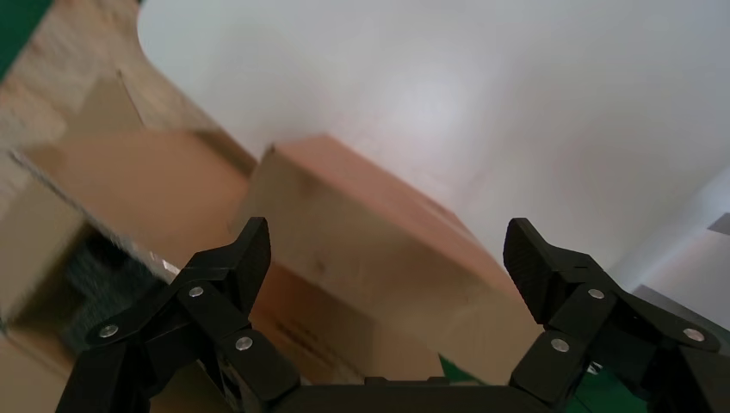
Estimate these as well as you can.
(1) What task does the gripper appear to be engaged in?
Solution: Handling a cardboard box
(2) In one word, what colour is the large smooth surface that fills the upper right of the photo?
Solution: White
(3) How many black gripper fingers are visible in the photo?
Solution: There are two black gripper fingers visible.
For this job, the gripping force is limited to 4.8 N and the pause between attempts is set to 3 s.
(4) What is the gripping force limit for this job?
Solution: The gripping force limit is 4.8 N.
(5) What's the z-distance of the box located at [344, 198] from the camera?
Solution: 19.0 centimetres
